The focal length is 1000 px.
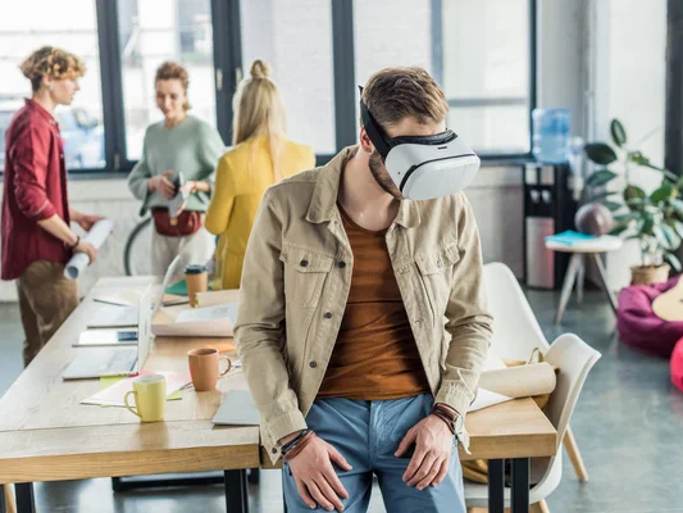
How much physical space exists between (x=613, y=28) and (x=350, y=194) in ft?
17.2

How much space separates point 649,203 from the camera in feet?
20.9

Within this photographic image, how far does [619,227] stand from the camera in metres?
6.60

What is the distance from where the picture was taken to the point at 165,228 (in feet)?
16.9

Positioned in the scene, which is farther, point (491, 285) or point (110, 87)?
point (110, 87)

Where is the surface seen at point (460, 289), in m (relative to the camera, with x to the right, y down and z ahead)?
(0.27, 0.07, 2.30)

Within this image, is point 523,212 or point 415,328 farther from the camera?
point 523,212

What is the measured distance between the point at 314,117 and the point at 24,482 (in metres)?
5.71

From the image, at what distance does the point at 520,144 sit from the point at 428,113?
19.6 ft

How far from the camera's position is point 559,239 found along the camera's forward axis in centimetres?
647

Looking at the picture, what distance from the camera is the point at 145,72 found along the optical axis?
759cm

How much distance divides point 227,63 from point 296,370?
564cm

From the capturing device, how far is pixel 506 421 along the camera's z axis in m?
2.30

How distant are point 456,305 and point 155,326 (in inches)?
43.9

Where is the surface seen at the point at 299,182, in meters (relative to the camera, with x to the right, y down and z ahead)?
(-0.09, -0.16, 2.24)

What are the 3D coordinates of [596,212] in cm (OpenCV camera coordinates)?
(162, -28, 636)

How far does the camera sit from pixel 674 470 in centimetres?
392

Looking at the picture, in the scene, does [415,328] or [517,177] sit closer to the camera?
[415,328]

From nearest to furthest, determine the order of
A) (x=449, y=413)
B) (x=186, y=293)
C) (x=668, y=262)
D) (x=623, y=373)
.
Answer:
(x=449, y=413) < (x=186, y=293) < (x=623, y=373) < (x=668, y=262)

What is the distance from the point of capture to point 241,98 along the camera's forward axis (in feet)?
13.1

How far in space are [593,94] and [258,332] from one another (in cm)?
565

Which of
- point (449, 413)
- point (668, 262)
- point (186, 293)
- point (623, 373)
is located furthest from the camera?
point (668, 262)

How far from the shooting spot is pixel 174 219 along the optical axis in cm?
503
